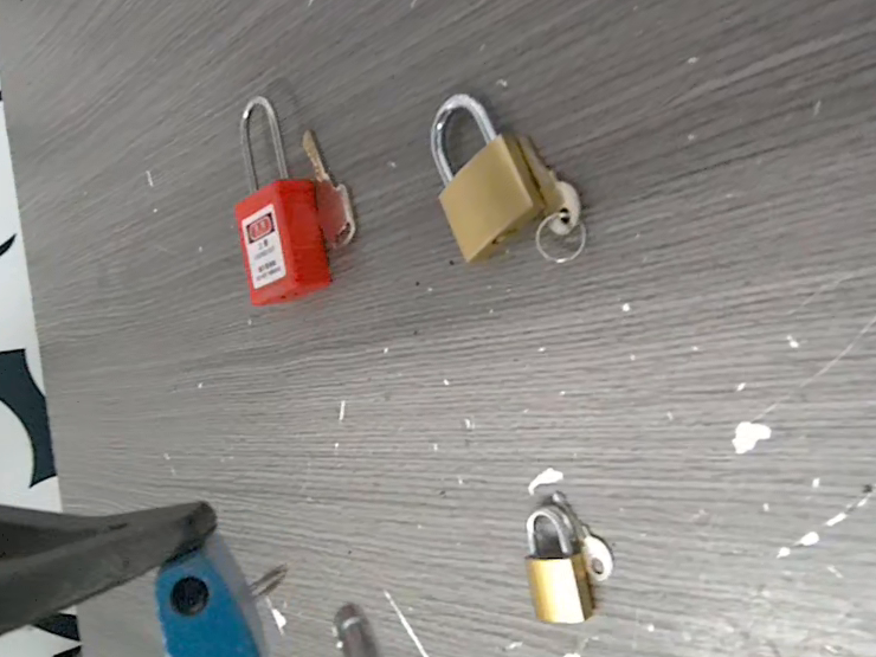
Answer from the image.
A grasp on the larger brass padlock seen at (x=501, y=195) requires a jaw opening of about 35 millimeters.
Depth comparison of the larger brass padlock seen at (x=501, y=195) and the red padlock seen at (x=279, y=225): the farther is the red padlock.
